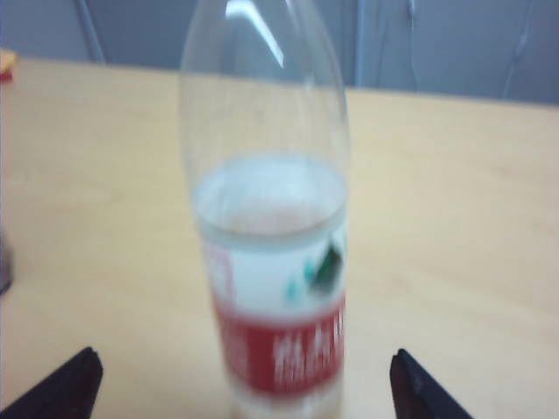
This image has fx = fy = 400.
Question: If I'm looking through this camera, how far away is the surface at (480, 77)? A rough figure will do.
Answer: I'd estimate 1.6 meters.

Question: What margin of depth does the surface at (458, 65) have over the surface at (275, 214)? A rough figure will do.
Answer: 1.4 meters behind.

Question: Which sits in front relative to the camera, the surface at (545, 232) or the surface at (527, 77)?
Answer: It looks like the surface at (545, 232) is nearer.

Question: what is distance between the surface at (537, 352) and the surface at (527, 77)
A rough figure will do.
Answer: My estimate is 1.6 meters.

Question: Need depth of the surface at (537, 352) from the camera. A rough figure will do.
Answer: Roughly 0.2 meters from the viewpoint.

